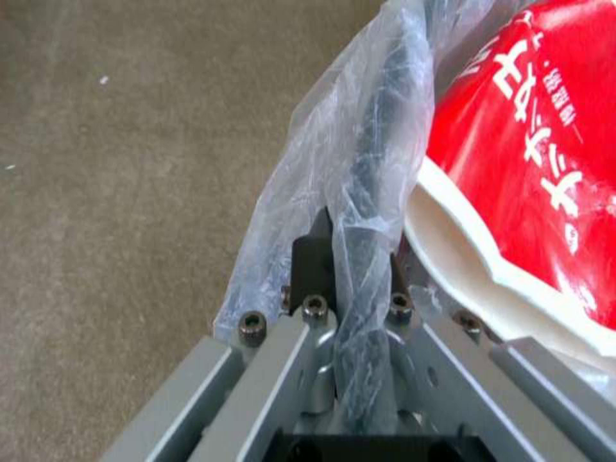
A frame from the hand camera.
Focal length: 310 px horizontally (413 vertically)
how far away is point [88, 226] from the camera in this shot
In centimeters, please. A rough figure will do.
41cm or so.
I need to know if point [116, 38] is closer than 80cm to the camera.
yes
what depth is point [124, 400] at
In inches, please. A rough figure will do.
Point [124, 400] sits about 14in away.
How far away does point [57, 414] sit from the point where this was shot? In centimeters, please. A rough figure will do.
Around 34cm.
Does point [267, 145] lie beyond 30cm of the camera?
yes
